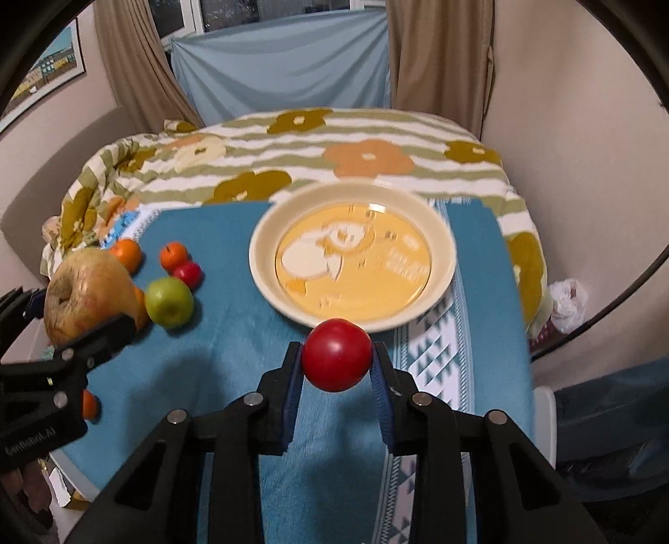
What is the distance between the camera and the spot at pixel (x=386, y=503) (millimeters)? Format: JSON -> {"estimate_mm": 137}
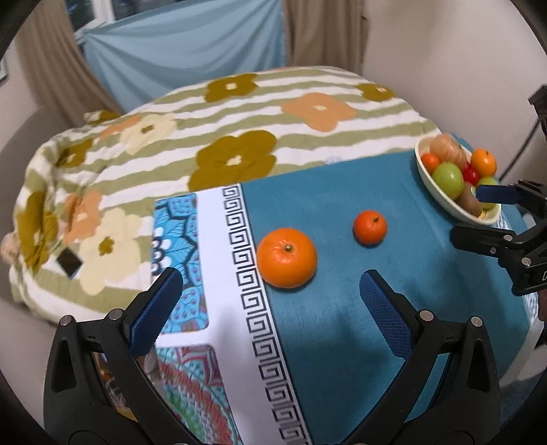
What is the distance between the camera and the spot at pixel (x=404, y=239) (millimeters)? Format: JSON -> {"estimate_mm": 220}
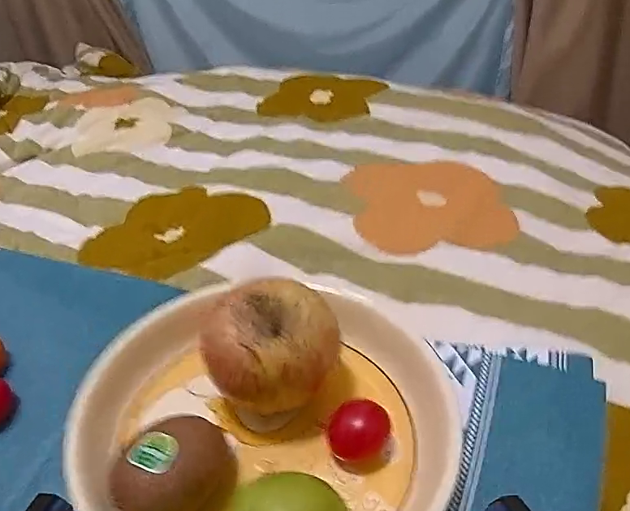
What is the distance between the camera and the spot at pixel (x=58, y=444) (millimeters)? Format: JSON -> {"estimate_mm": 253}
